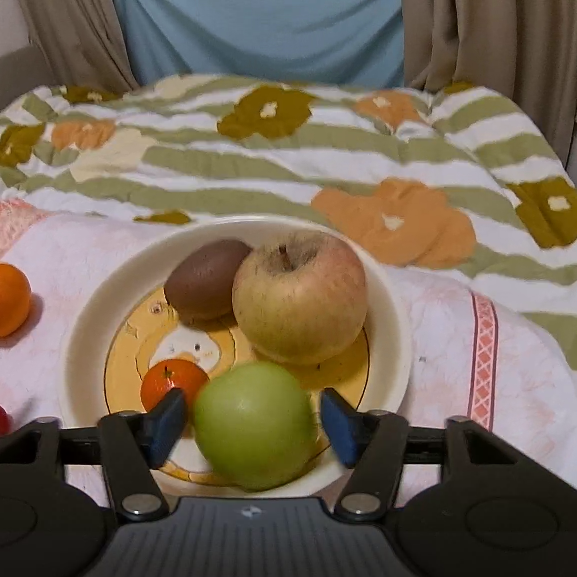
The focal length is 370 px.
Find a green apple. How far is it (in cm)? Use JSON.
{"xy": [254, 415], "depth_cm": 12.7}
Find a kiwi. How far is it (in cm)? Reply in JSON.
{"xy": [198, 287], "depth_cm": 22.6}
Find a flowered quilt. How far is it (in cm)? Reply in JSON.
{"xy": [448, 183], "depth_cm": 58.6}
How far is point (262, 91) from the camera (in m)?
0.89
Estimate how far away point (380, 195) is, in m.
0.62
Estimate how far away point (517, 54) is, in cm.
70.1
